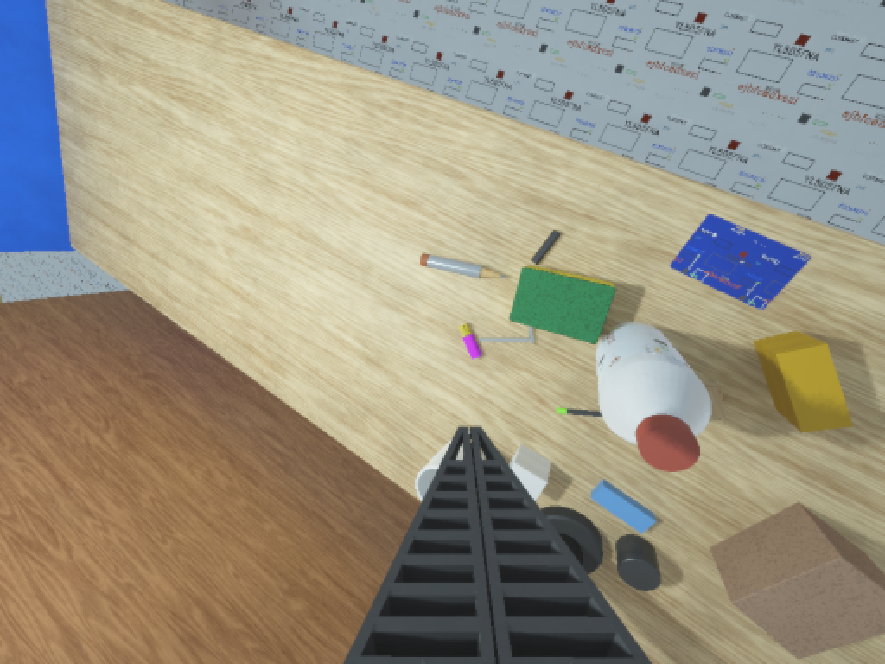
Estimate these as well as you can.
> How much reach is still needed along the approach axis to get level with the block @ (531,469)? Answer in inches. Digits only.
6.7
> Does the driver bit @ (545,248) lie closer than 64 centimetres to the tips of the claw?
Yep
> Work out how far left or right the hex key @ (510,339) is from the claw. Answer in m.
right: 0.069
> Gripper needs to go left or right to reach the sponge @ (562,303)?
right
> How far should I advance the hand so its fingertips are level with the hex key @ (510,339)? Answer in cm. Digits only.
24.0
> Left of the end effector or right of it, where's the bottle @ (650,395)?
right
